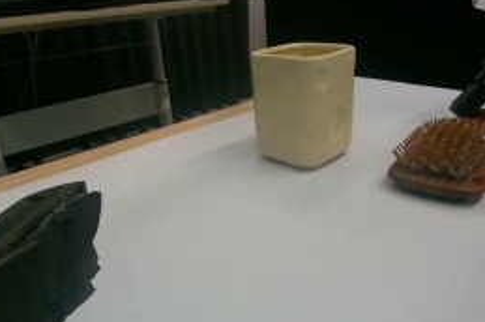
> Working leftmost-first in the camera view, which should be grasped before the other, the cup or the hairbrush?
The cup
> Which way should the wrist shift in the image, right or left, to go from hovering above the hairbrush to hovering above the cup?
Left
